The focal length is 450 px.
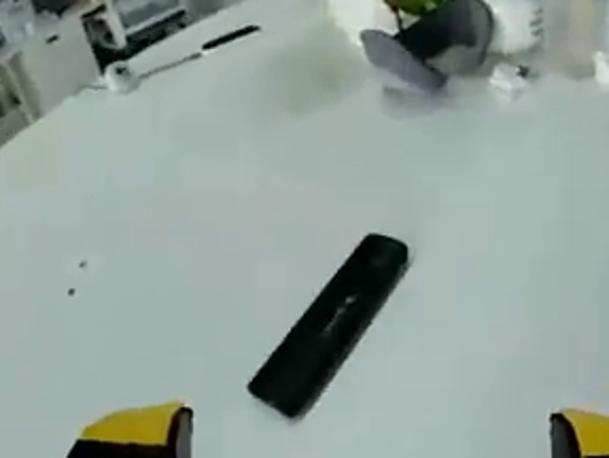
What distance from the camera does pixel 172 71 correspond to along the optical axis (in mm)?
748

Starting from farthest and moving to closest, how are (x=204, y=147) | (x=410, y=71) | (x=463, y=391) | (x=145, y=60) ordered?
(x=145, y=60) → (x=204, y=147) → (x=410, y=71) → (x=463, y=391)

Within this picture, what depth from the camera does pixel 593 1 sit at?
1.269ft

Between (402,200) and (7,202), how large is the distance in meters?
0.562

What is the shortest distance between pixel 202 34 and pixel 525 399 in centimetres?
89.9

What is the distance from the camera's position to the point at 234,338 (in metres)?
0.312

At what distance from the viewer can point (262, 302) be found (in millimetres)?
330

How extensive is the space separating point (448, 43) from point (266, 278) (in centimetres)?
37.7

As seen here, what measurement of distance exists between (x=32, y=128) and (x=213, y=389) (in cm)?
74.0

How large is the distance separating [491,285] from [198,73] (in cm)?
60.0

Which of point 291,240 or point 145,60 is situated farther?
point 145,60

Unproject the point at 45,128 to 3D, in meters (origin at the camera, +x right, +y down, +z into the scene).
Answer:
(-0.498, -0.174, 0.734)

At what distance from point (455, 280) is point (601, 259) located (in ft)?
0.366

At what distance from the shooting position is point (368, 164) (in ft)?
1.370

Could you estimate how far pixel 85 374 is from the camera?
0.317 m

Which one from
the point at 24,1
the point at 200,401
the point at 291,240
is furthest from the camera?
the point at 24,1

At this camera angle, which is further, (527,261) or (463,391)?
(527,261)

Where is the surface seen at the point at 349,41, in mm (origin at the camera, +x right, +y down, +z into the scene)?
(64, -293, 657)

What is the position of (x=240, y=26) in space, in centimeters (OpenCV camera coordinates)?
(-14.3, -41.1, 85.3)

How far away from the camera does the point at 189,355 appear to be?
310mm

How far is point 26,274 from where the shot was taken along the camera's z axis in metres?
0.427

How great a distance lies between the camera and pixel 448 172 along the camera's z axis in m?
0.380

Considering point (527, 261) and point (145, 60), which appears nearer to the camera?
point (527, 261)
